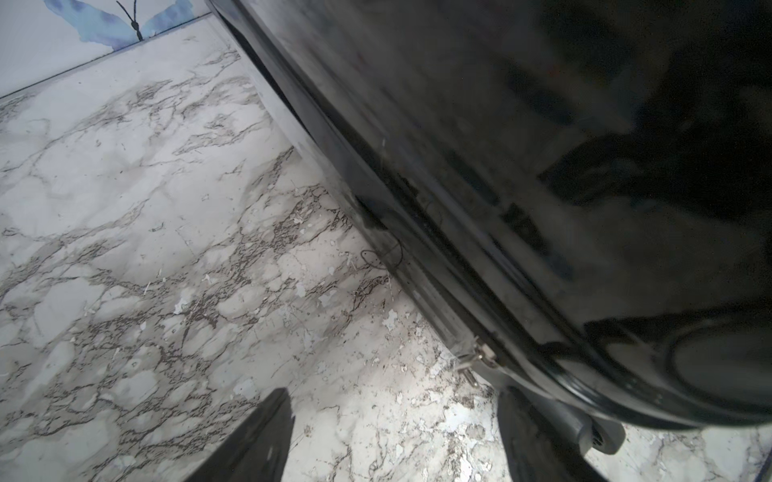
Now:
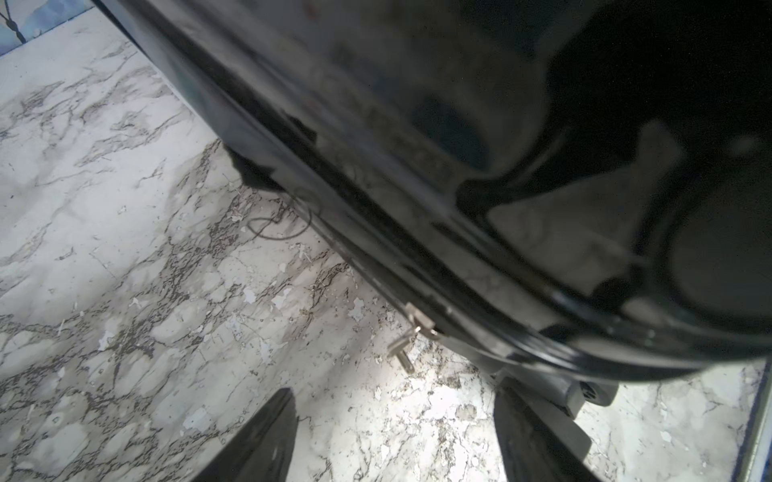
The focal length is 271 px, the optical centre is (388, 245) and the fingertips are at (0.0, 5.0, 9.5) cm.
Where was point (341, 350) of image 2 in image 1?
[373, 354]
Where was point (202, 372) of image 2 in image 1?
[254, 349]
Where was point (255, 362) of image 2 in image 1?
[298, 348]
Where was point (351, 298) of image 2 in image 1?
[387, 309]
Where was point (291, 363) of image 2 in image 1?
[328, 356]
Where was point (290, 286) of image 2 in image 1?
[336, 289]
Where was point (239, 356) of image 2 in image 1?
[286, 341]
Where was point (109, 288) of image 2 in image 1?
[188, 262]
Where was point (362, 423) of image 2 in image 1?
[382, 421]
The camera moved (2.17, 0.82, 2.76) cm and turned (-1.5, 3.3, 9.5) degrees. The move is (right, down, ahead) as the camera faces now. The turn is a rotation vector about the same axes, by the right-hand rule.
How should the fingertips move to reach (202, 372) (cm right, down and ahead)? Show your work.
Match in image 1: (254, 349)
Lens distortion: small
Corrected for the turn = (254, 349) rotated by (1.5, -3.3, -9.5) degrees = (255, 366)
Disparity in x = 255 - 202 = 53 px
Pixels from centre = 255 - 388 = -133 px
Depth = (focal length * move right - pixels from centre * move ahead) / disparity = (271 * 2.17 - (-133) * 2.76) / 53 = (588.07 - (-367.08)) / 53 = 955.15 / 53 = 18.0 cm
Right of the camera: about -12.4 cm
Down from the camera: about 8.0 cm
From the fingertips = (right, down, depth) - fingertips = (-12.4, 8.0, 18.0) - (0.0, 5.0, 9.5) = (-12.4, 3.0, 8.5) cm
Between the fingers? no
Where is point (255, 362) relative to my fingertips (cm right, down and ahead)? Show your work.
Match in image 1: (298, 348)
Lens distortion: small
Corrected for the turn = (298, 348) rotated by (1.5, -3.3, -9.5) degrees = (299, 357)
Disparity in x = 299 - 255 = 44 px
Pixels from centre = 299 - 388 = -89 px
Depth = (focal length * move right - pixels from centre * move ahead) / disparity = (271 * 2.17 - (-89) * 2.76) / 44 = (588.07 - (-245.64)) / 44 = 833.71 / 44 = 18.9 cm
Right of the camera: about -9.4 cm
Down from the camera: about 7.7 cm
From the fingertips = (right, down, depth) - fingertips = (-9.4, 7.7, 18.9) - (0.0, 5.0, 9.5) = (-9.4, 2.7, 9.4) cm
Between the fingers? no
